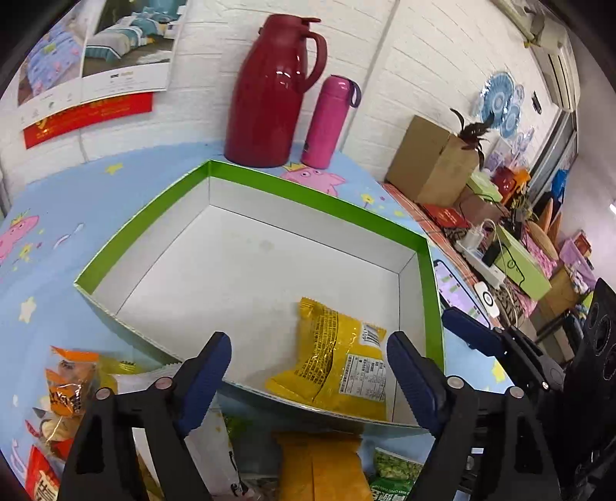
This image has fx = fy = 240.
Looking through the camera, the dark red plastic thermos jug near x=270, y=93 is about 0.306 m away.
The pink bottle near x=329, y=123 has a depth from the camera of 0.379 m.
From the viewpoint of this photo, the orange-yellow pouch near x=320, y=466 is 0.113 m away.
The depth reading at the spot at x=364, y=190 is 0.434 m.
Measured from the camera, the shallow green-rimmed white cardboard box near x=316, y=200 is 0.255 m away.
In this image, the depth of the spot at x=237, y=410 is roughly 0.153 m.
